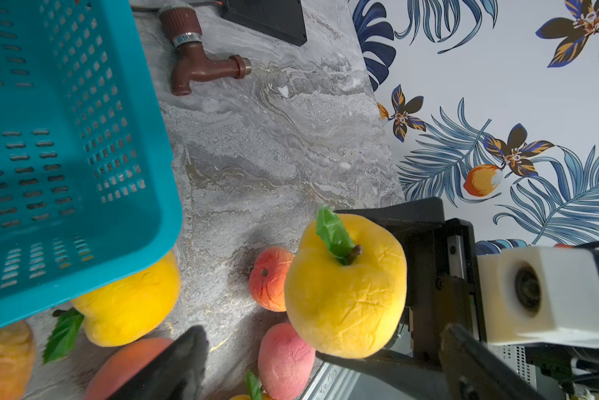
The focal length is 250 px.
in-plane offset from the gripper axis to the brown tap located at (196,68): left: 146 millimetres and up: 88 millimetres
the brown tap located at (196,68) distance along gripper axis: 248 millimetres
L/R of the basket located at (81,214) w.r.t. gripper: left
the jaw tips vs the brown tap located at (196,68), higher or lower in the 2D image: lower
